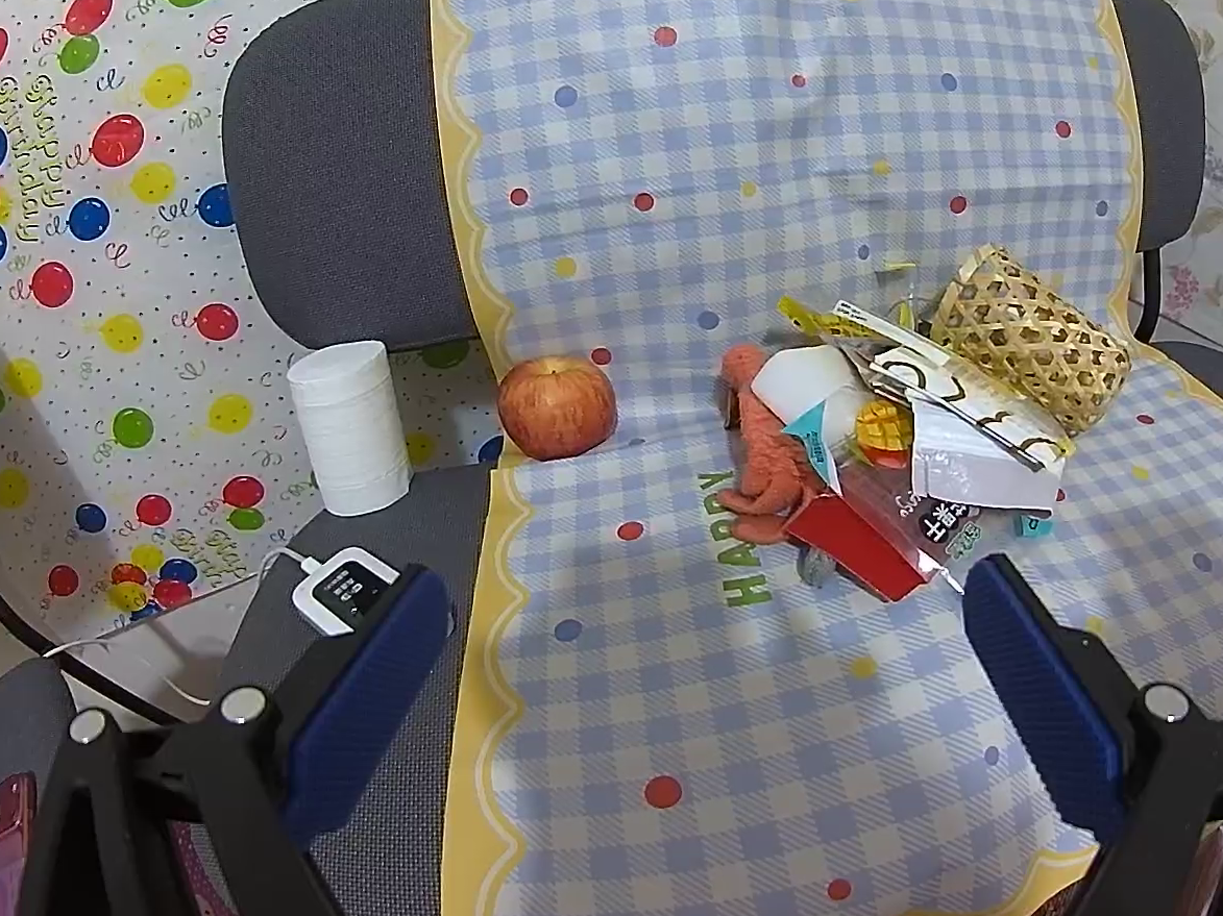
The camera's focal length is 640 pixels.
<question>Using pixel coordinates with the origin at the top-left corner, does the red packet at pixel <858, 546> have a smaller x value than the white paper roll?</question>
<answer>no</answer>
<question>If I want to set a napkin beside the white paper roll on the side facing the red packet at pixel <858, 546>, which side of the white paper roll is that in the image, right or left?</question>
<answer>right</answer>
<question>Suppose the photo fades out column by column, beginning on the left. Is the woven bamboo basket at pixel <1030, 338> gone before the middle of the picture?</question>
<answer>no</answer>
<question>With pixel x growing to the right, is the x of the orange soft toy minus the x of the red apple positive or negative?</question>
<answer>positive</answer>
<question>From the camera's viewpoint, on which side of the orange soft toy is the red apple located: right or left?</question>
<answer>left</answer>
